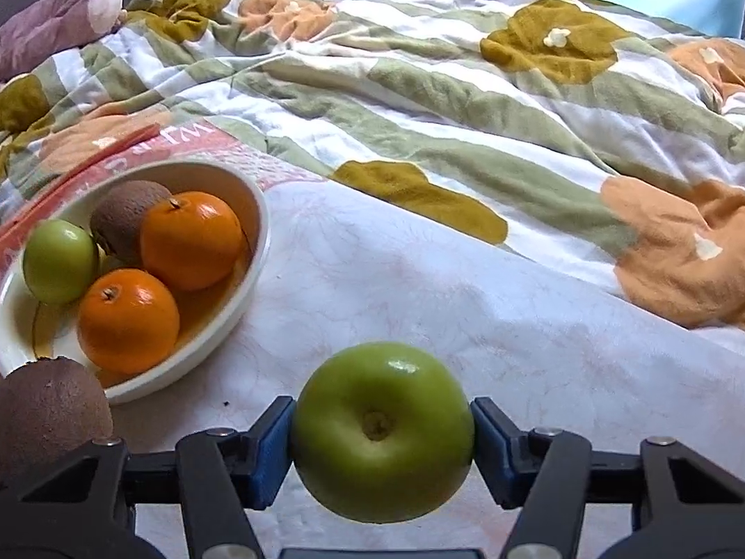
From the camera's view, compared with the large orange at x=126, y=313, is the green apple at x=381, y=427 right or left? Right.
The camera is staying still. Which way should the kiwi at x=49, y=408 move so it's centred from side to side in the photo? Right.
Would a robot that picked up the large orange at x=126, y=313 and carried it to the kiwi need to move it farther from the camera or closer to the camera? Closer.
